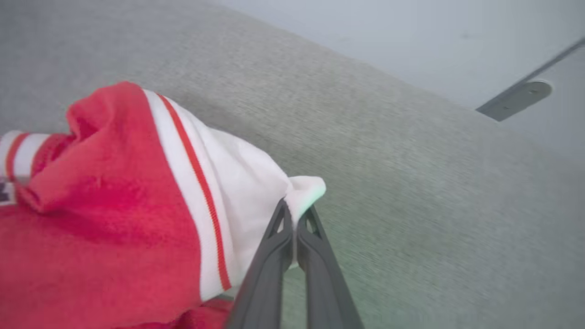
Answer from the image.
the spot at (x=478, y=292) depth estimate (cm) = 17.3
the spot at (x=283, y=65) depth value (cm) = 21.4
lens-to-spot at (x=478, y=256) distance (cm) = 18.1
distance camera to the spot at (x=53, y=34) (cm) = 20.0
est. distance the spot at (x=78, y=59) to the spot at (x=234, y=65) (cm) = 13.7
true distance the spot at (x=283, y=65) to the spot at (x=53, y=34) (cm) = 21.8
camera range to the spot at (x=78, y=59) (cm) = 19.3
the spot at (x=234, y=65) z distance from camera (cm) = 20.8
